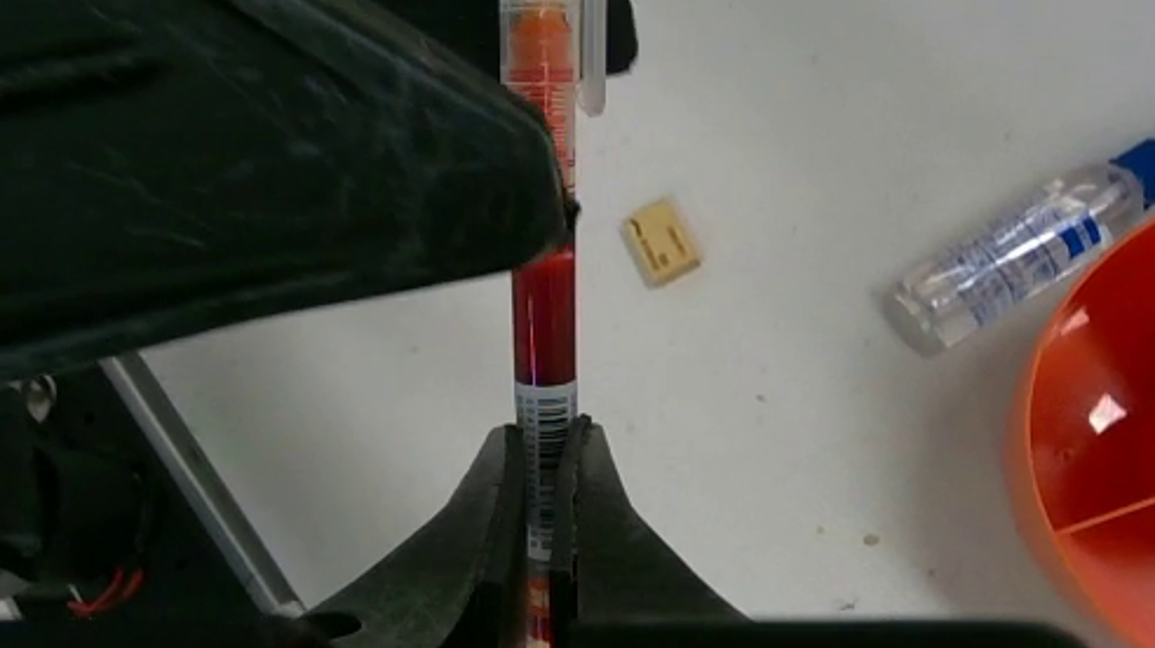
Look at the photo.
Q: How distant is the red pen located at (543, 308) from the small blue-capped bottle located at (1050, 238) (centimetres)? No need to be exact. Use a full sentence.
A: The distance separating the small blue-capped bottle and the red pen is roughly 27 centimeters.
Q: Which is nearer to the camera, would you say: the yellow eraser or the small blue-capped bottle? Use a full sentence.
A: Comparing how far the yellow eraser and the small blue-capped bottle are from the camera, the nearer is the small blue-capped bottle.
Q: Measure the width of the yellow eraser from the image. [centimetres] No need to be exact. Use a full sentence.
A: For the yellow eraser, the width is 3 centimeters.
